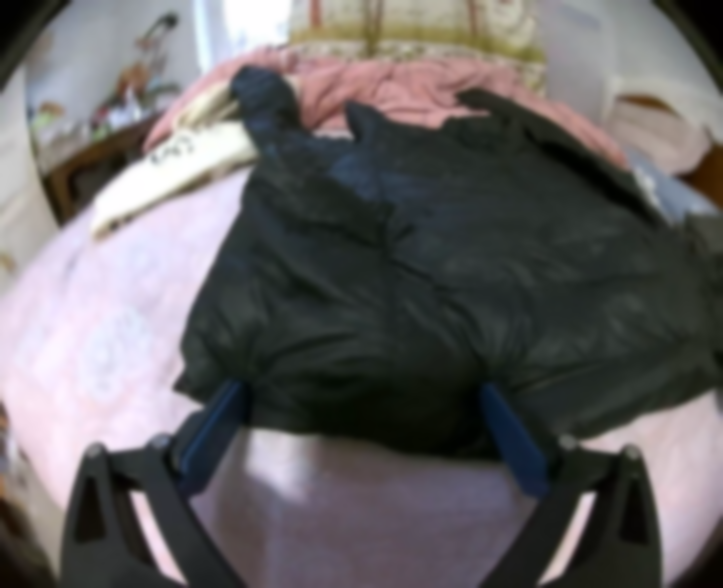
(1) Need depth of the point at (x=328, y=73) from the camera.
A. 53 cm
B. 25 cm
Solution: A
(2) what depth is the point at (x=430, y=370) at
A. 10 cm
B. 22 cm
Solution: A
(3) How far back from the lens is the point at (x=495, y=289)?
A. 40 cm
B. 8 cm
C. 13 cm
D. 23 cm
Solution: C
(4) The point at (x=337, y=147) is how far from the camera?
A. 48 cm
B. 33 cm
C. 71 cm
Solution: B
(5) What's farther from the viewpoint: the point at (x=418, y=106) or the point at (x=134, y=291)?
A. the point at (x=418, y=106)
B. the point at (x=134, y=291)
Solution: A
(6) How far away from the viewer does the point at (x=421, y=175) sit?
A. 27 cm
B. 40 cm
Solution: A
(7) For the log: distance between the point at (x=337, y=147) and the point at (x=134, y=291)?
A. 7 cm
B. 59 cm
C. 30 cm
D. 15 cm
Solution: C
